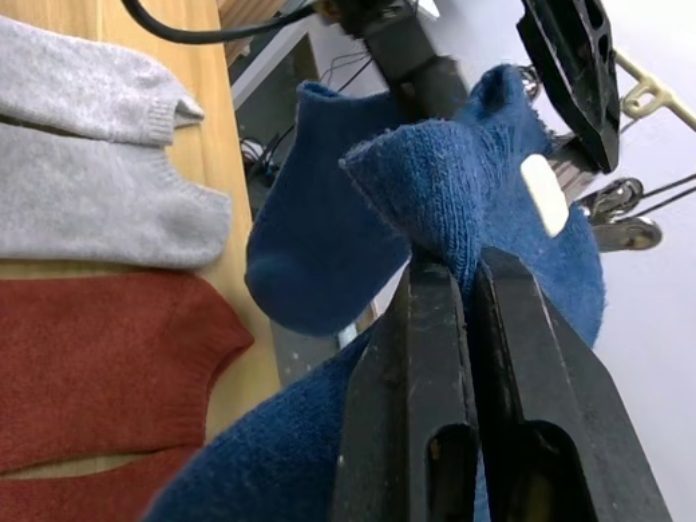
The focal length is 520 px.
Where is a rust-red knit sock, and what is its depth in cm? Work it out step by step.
Pixel: (103, 364)
Endpoints: (113, 275), (121, 452)
Size in the image = √((121 - 113)² + (452 - 275)²) = 177 px
Actual size ≈ 8.5 cm
Distance from the camera = focal length · actual size / size in the image = 520 · 8.5 / 177 = 25.0 cm
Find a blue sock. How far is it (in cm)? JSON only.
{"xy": [321, 284], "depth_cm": 26.5}
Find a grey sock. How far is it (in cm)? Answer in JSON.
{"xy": [68, 197], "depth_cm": 26.7}
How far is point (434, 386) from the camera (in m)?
0.06
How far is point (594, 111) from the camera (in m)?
0.15
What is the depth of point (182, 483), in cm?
8.3
